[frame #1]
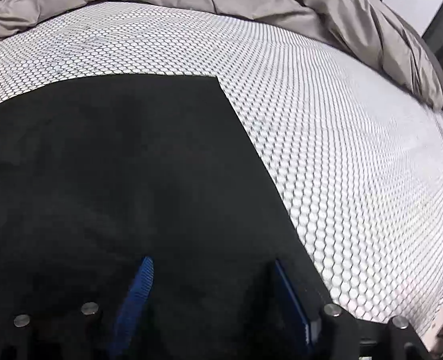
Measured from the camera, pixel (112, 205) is 14.8cm away.
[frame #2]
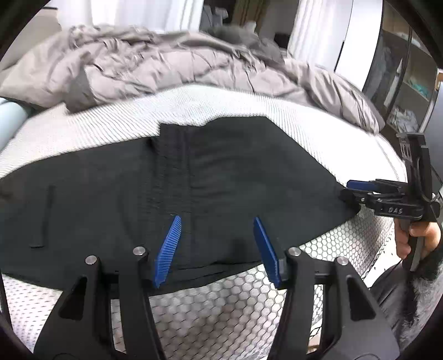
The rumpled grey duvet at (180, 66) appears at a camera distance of 56.9cm.
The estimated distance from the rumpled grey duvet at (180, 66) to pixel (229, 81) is 21.7cm.
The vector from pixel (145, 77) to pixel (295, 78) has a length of 71.4cm.
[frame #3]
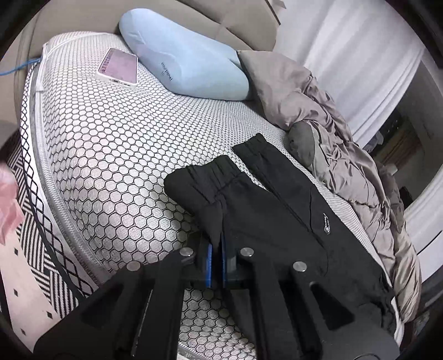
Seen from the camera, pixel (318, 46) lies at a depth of 136.2cm.
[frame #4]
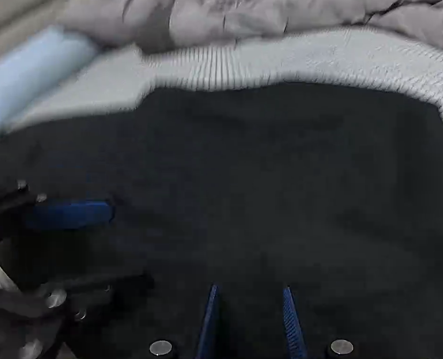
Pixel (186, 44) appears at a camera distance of 56.3cm.
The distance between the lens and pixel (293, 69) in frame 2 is 70.9cm.
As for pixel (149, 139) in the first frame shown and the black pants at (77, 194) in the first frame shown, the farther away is pixel (149, 139) in the first frame shown.
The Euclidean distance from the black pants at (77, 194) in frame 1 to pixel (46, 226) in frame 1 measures 3.1cm.
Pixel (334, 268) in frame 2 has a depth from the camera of 5.7cm.
